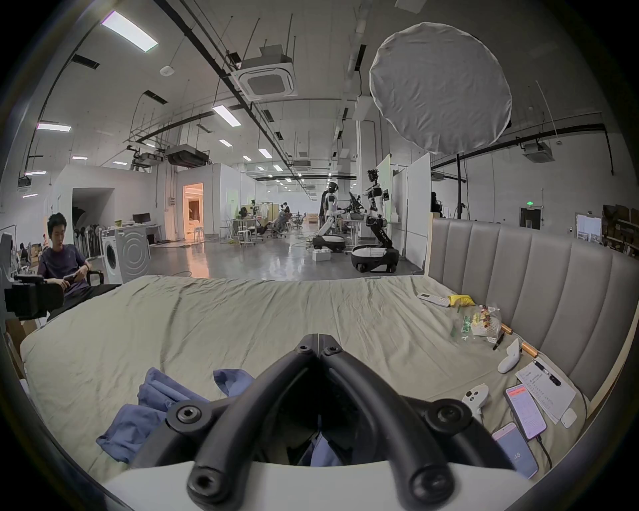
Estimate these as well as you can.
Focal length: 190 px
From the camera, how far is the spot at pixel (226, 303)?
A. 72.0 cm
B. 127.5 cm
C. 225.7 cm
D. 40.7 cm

A

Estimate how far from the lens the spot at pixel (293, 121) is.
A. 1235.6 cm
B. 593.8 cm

B

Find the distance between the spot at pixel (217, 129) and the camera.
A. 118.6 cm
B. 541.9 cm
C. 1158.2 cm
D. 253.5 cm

B

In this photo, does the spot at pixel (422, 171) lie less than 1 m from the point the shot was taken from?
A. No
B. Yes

A

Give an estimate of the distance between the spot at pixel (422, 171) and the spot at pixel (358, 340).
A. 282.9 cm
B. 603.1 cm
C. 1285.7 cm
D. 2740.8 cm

A

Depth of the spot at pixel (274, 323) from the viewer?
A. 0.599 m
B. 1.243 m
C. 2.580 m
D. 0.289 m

A

